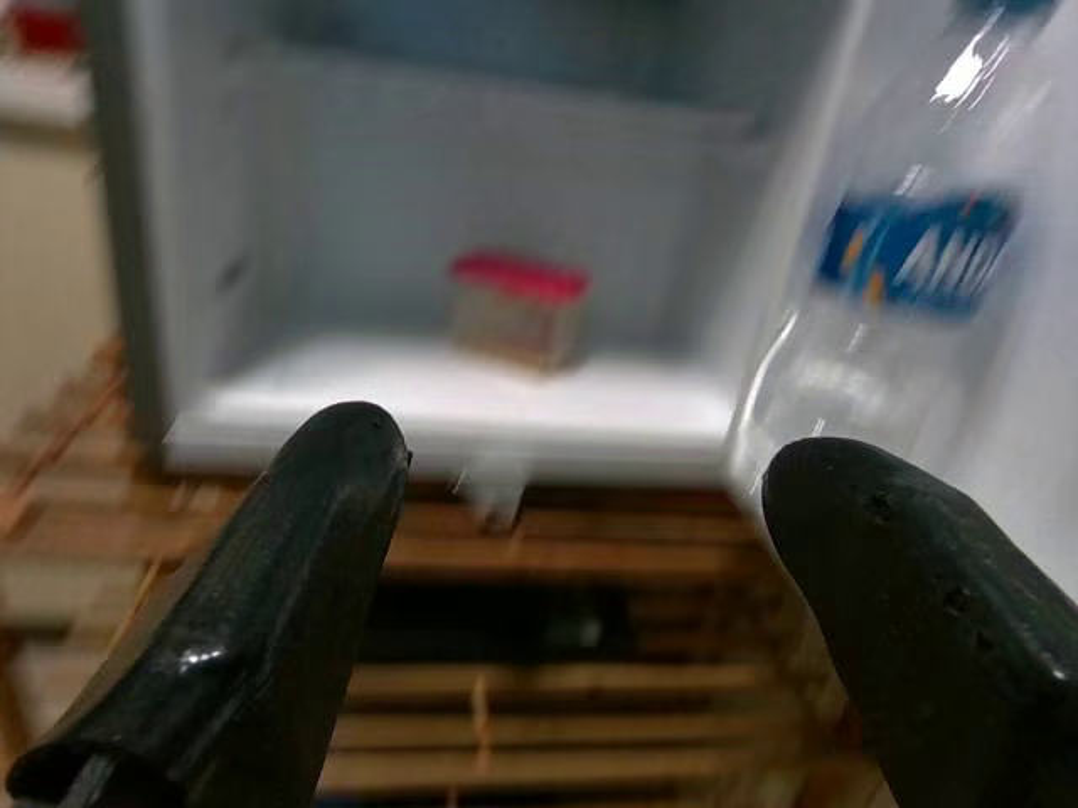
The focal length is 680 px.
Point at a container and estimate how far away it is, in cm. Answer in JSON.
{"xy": [517, 307], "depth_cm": 46.6}
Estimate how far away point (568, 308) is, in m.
0.466
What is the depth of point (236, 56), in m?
0.397
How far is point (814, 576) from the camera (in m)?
0.090
